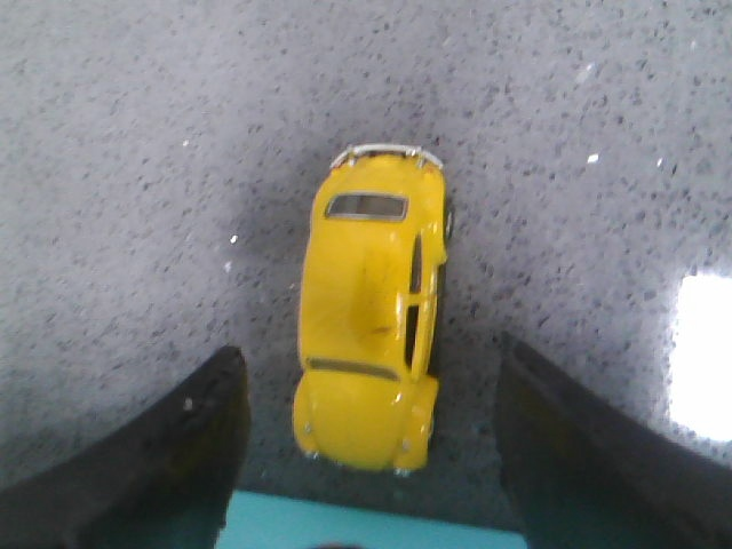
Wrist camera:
Distance of the spot at pixel (486, 145) relative to the spot at pixel (217, 267), in centimetres? A rough figure will do.
Around 11 centimetres
What's the range from the camera to the spot at pixel (429, 347), in centimetres? A rough figure will do.
Around 19 centimetres
Is the gap between the camera and the spot at pixel (335, 432) smaller than 40 centimetres? True or false?
True
how far away is the spot at pixel (527, 279) from the spot at pixel (132, 460)
(in centimetres) A rough figure will do.
Around 15 centimetres
What's farther from the viewpoint: the spot at pixel (527, 279) or the spot at pixel (217, 267)?
The spot at pixel (217, 267)
